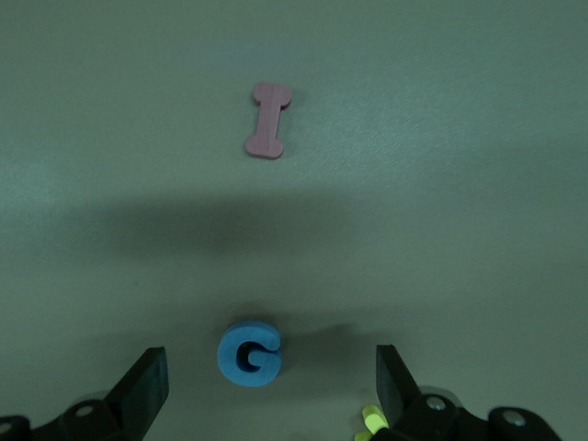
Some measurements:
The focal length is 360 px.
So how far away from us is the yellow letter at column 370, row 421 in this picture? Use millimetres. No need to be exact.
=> 174
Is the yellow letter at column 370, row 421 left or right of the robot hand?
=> right
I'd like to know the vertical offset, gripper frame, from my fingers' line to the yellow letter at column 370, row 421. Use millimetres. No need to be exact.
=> down: 40
